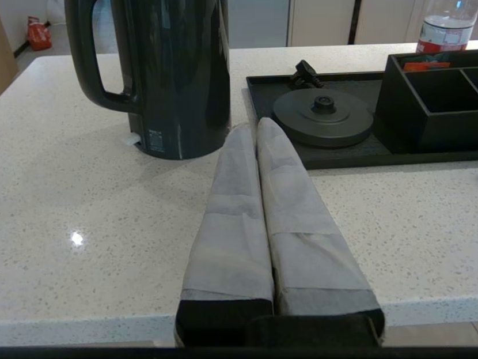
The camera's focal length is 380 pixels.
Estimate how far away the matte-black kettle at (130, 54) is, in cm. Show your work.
Real size ≈ 17.4 cm
Endpoints: (72, 56), (228, 52)
Size in the image = √((228 - 72)² + (56 - 52)²) = 156 px
Depth = focal length × real size / size in the image = 380 × 17.4 / 156 = 42.4 cm
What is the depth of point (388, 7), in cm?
192.2
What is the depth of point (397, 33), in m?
2.010
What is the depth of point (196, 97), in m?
0.438
